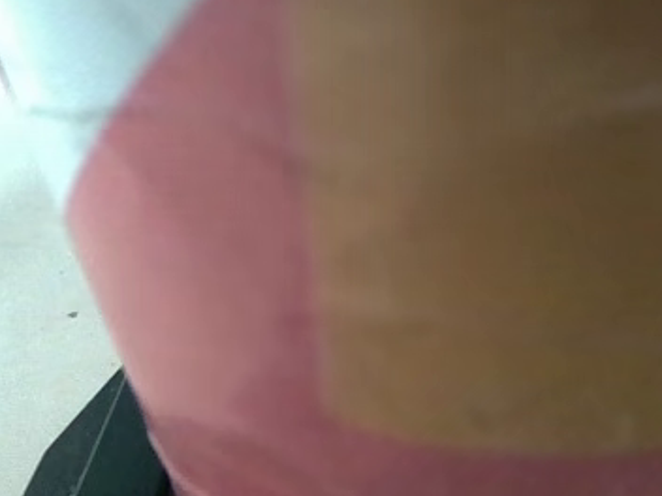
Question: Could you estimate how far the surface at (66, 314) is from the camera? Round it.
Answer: 0.13m

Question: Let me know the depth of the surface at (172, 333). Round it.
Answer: 0.06m

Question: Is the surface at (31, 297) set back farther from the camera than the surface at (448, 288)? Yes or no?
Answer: yes

